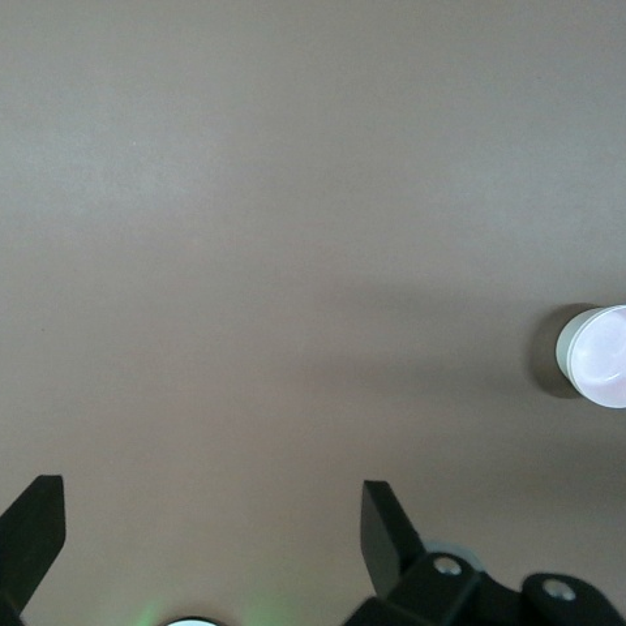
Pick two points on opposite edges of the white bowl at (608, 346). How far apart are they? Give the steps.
Real span ≈ 11.4 cm
Opposite edges: (607, 308), (607, 406)
Span in the image = 406 − 308 = 98 px
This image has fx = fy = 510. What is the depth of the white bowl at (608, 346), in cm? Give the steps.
Depth = focal length × real span ÷ span in the image = 510 × 11.4 ÷ 98 = 59.3 cm
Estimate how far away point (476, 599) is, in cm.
9.8
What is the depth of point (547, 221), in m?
0.590
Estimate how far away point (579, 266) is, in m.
0.596
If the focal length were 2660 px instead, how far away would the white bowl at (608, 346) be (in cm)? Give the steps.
Depth = focal length × real span ÷ span in the image = 2660 × 11.4 ÷ 98 = 309.4 cm
